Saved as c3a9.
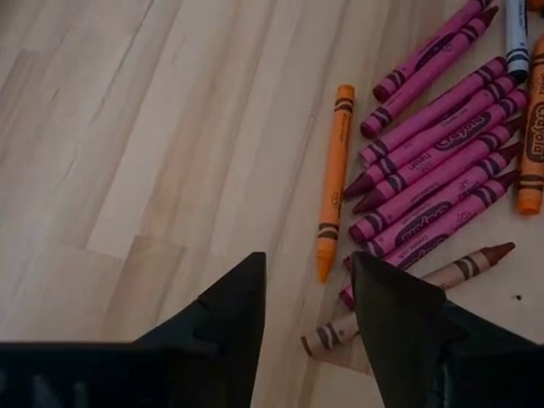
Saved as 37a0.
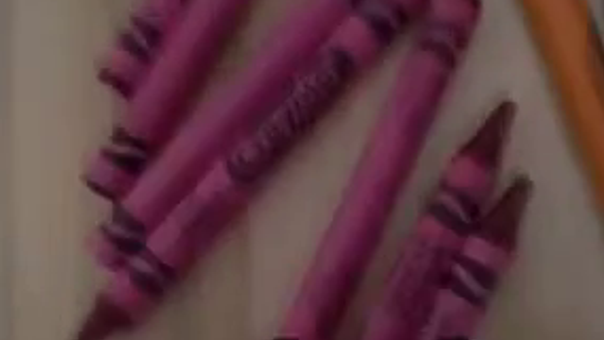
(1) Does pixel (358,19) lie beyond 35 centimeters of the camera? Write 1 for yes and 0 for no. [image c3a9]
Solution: 0
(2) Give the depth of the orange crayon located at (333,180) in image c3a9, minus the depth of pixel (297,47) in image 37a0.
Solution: 3.6 centimeters
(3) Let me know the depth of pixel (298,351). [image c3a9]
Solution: 14.5 centimeters
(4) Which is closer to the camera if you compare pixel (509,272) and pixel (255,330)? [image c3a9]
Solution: Pixel (255,330)
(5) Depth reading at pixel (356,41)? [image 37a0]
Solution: 12.2 centimeters
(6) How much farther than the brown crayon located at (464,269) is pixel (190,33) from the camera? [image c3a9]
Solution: 6.6 centimeters
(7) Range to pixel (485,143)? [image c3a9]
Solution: 15.3 centimeters
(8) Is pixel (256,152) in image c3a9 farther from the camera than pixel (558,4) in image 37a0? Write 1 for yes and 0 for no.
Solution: 1
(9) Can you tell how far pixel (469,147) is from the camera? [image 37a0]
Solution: 11.6 centimeters
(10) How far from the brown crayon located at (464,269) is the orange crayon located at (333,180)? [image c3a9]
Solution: 6.3 centimeters
